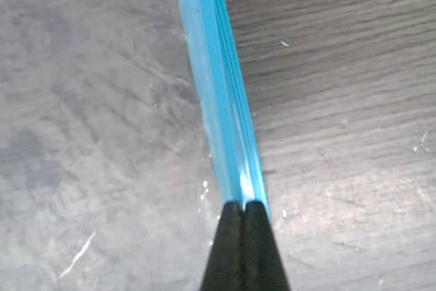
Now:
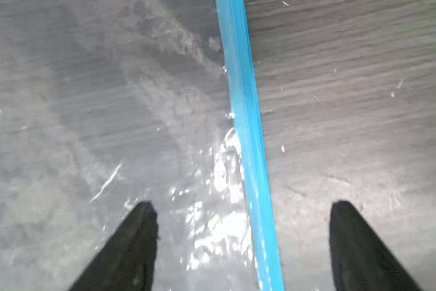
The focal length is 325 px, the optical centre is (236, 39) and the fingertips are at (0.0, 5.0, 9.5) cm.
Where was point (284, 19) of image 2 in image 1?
[284, 63]
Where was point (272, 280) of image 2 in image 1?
out of view
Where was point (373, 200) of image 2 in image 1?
[392, 271]
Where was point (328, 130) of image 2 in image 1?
[338, 190]
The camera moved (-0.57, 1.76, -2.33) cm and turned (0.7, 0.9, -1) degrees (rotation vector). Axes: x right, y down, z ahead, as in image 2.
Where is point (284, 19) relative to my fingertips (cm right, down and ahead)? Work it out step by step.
In image 1: (284, 63)
Lens distortion: small
With the camera's turn undone = (284, 63) rotated by (-0.7, -0.9, 1) degrees = (278, 68)
Disparity in y = 68 - 19 = 49 px
Pixels from centre = 68 - 39 = 29 px
Depth = (focal length × move down - pixels from centre × move ahead) / disparity = (325 × 1.76 - 29 × (-2.33)) / 49 = (572 - (-67.57)) / 49 = 639.57 / 49 = 13.1 cm
Right of the camera = (x - centre x) × depth / focal length = (284 - 236) × 13.1 / 325 = 1.9 cm
Down from the camera = (y - centre y) × depth / focal length = (19 - 39) × 13.1 / 325 = -0.8 cm
Offset = (right, down, depth) - fingertips = (1.9, -0.8, 13.1) - (0.0, 5.0, 9.5) = (1.9, -5.8, 3.6) cm
Between the fingers? no
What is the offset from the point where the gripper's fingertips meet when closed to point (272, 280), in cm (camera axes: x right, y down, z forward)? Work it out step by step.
In image 1: out of view, so can't triangulate
Depth ≈ 14.7 cm
Right of the camera ≈ 1.6 cm
Down from the camera ≈ 10.3 cm
Offset = (right, down, depth) - fingertips = (1.6, 10.3, 14.7) - (0.0, 5.0, 9.5) = (1.6, 5.3, 5.2) cm
Between the fingers? no
